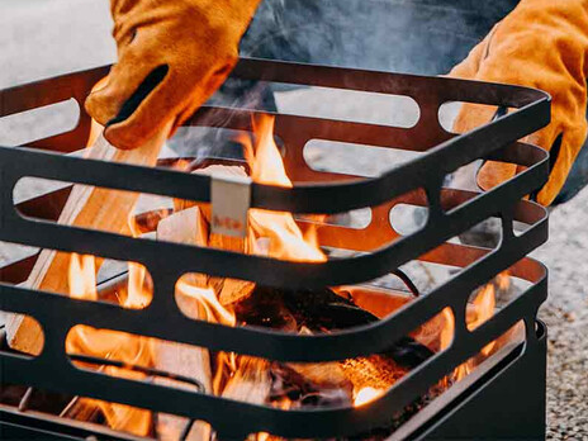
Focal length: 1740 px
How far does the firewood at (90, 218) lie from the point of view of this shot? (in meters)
approx. 1.817 meters
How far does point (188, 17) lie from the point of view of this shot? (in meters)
approx. 1.778 meters
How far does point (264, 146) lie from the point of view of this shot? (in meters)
approx. 1.988 meters
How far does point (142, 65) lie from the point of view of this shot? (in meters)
approx. 1.781 meters
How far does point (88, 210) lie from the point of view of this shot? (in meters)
approx. 1.814 meters
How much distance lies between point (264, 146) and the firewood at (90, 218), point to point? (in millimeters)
approx. 252 millimeters
